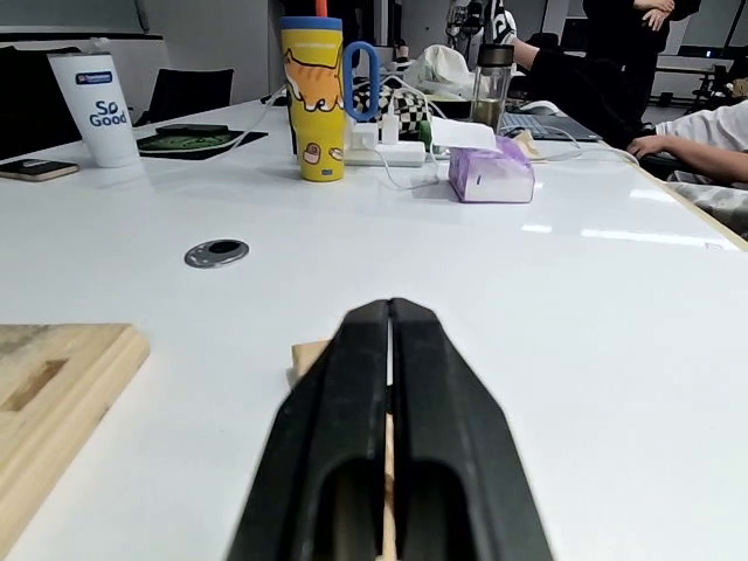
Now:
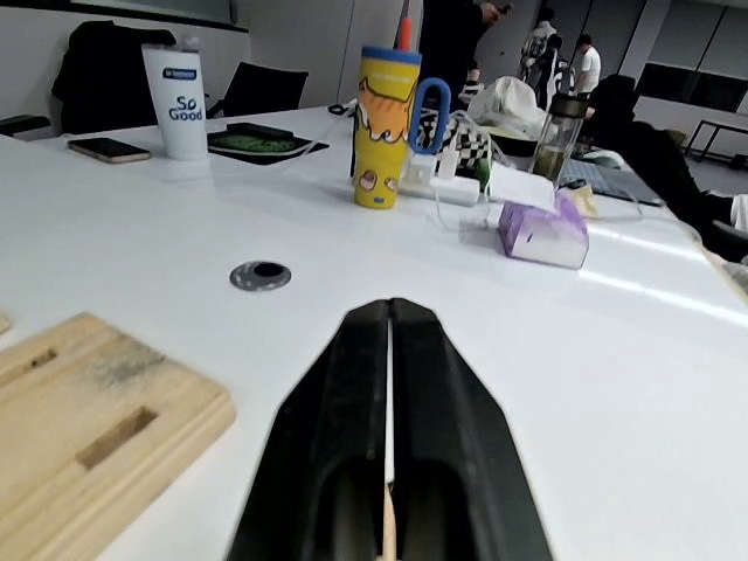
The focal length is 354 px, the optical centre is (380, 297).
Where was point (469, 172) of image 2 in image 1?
[412, 136]
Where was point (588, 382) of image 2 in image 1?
[553, 293]
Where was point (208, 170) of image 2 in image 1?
[143, 171]
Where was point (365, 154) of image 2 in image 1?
[303, 128]
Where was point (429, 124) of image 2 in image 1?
[364, 94]
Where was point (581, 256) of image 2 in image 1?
[530, 189]
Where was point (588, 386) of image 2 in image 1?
[553, 295]
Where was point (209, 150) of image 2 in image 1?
[141, 153]
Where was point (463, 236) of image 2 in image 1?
[416, 192]
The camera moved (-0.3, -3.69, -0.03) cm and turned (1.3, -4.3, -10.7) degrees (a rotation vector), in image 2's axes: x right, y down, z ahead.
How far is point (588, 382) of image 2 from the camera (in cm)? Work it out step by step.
Match in image 1: (553, 293)
Lens distortion: small
With the camera's turn undone = (553, 293) rotated by (-1.3, 4.3, 10.7) degrees = (584, 337)
Disparity in y = 337 - 382 = -45 px
Pixels from centre = 337 - 297 = 40 px
Depth = (focal length × move down - pixels from centre × move ahead) / disparity = (354 × (-3.69) - 40 × (-0.03)) / (-45) = (-1306.26 - (-1.2)) / (-45) = -1305.06 / (-45) = 29.0 cm
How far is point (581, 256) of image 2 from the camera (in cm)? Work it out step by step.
Match in image 1: (530, 189)
Lens distortion: small
With the camera's turn undone = (530, 189) rotated by (-1.3, 4.3, 10.7) degrees = (579, 227)
Disparity in y = 227 - 256 = -29 px
Pixels from centre = 227 - 297 = -70 px
Depth = (focal length × move down - pixels from centre × move ahead) / disparity = (354 × (-3.69) - (-70) × (-0.03)) / (-29) = (-1306.26 - 2.1) / (-29) = -1308.36 / (-29) = 45.1 cm
